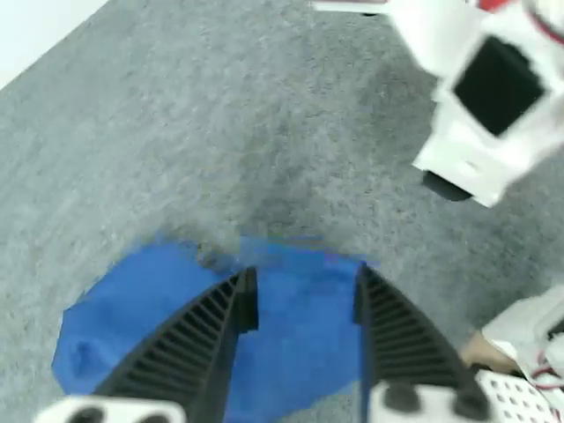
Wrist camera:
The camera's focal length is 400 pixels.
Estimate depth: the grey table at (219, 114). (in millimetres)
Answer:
About 393 millimetres from the camera.
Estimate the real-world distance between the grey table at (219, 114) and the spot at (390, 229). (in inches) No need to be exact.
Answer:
approx 8 inches
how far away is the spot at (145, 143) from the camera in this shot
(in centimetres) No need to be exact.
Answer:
Around 39 centimetres.
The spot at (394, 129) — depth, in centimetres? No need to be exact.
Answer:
Somewhere near 37 centimetres.
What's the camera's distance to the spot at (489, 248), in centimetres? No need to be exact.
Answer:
Around 33 centimetres.
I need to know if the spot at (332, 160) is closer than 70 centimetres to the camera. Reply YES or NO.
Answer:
YES
